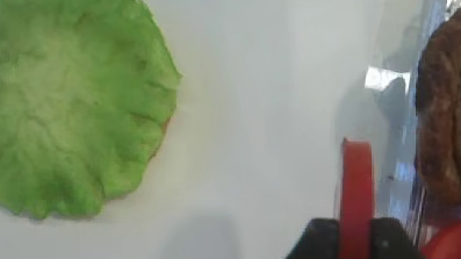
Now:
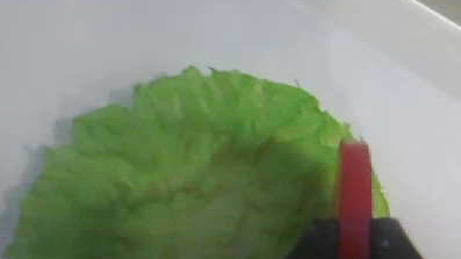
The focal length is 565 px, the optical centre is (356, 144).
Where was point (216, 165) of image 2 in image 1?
[42, 36]
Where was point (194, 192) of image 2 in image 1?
[31, 57]
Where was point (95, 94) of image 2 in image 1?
out of view
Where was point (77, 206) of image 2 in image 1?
out of view
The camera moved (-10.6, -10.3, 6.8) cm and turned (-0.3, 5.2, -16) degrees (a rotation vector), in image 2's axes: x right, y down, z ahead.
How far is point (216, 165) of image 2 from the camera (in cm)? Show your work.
In image 1: (42, 36)
Lens distortion: small
With the camera's turn undone = (42, 36) rotated by (0.3, -5.2, 16) degrees = (17, -67)
Disparity in y = -67 − 165 = -232 px
Pixels from centre = -67 − 144 = -211 px
Depth = (focal length × move down − pixels from centre × move ahead) / disparity = (565 × (-10.3) − (-211) × 6.8) / (-232) = (-5819.5 − (-1434.8)) / (-232) = -4384.7 / (-232) = 18.9 cm
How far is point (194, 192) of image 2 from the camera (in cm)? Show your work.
In image 1: (31, 57)
Lens distortion: too large to triangulate
Depth ≈ 18.8 cm
